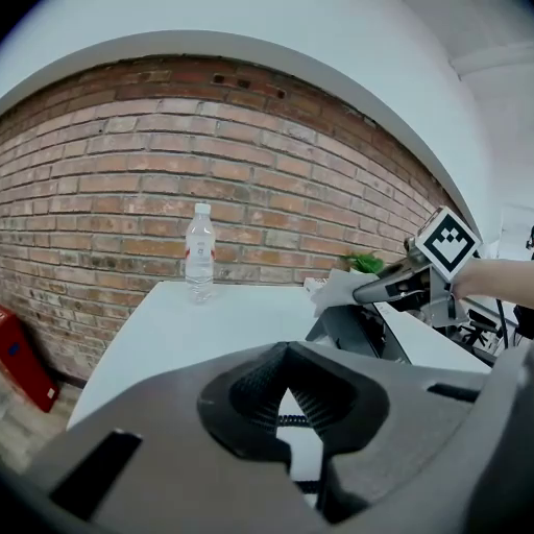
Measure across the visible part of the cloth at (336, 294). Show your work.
True span ≈ 10.7 cm
Endpoints: (317, 316), (355, 273)
Span in the image = sqrt((355 - 317)^2 + (316 - 273)^2) = 57 px
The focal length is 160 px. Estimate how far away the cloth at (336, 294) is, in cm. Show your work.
Depth = focal length * true span / span in the image = 160 * 10.7 / 57 = 30.0 cm
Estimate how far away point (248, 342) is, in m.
0.270
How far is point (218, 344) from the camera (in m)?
0.247
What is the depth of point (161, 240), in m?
0.377
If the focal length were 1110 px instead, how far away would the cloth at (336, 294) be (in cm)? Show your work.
Depth = focal length * true span / span in the image = 1110 * 10.7 / 57 = 208.4 cm
